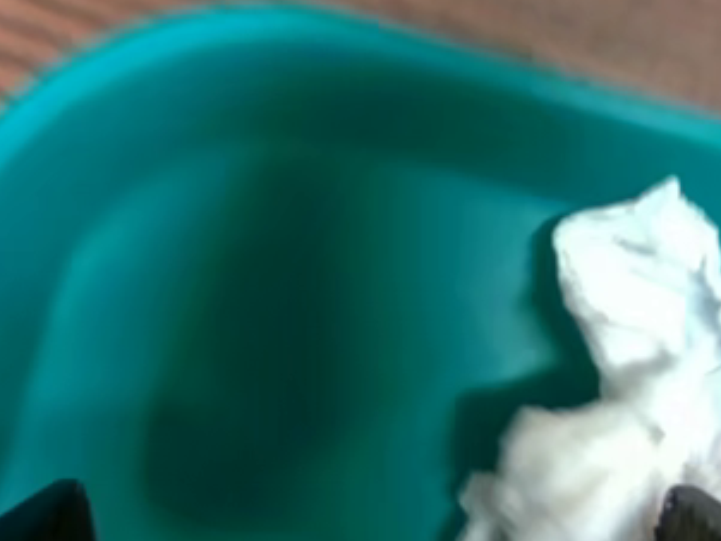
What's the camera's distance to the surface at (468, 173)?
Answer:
It's about 11.2 cm away.
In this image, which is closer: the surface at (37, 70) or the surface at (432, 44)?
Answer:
Going with the surface at (432, 44).
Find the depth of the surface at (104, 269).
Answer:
11.4 cm.
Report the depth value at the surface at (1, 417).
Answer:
Close to 11.3 cm.
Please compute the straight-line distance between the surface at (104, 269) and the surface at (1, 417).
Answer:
Best guess: 2.6 cm.
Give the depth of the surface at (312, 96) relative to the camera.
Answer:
10.4 cm from the camera.
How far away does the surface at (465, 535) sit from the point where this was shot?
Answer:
Its depth is about 10.8 cm.
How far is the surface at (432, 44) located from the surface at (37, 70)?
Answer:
About 6.2 cm apart.
